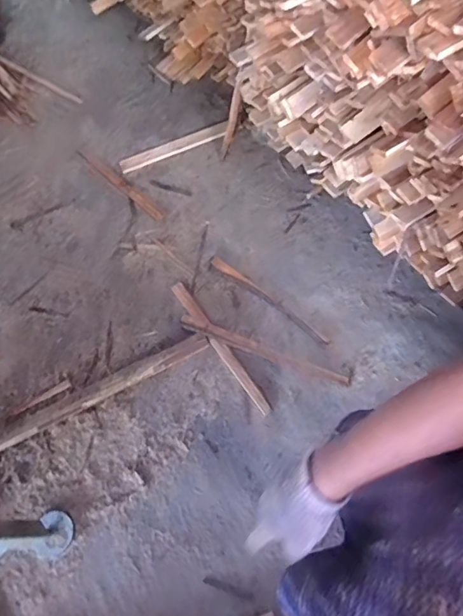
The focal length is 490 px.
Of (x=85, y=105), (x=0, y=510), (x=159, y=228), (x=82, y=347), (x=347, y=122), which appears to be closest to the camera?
(x=347, y=122)

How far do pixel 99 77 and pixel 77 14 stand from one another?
0.426m

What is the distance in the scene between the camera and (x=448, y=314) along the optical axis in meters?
1.541

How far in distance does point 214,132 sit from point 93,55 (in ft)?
2.353

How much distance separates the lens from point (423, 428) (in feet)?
1.482

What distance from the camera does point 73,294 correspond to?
5.517 ft

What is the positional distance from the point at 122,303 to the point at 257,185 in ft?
2.201

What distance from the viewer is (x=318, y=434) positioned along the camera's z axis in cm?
144.7

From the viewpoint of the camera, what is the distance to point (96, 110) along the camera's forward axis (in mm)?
2017

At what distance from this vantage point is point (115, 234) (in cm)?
177.3

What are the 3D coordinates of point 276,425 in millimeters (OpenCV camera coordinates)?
(135, 353, 1462)

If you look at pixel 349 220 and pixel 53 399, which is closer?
pixel 53 399

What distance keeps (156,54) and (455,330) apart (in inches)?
66.79

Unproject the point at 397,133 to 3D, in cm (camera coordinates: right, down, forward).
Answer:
(36.2, -38.0, 105.9)

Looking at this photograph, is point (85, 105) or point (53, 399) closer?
point (53, 399)

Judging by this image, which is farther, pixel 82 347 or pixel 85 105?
pixel 85 105

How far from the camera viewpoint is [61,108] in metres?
2.026

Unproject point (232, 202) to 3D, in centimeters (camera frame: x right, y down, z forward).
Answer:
(0.4, -39.1, 180.4)

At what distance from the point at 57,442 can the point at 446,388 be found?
4.274 feet

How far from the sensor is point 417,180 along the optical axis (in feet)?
3.787

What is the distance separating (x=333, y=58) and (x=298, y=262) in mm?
705

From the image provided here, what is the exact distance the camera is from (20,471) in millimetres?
1447

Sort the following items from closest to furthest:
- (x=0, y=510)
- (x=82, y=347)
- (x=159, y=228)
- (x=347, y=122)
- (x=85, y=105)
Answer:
(x=347, y=122), (x=0, y=510), (x=82, y=347), (x=159, y=228), (x=85, y=105)
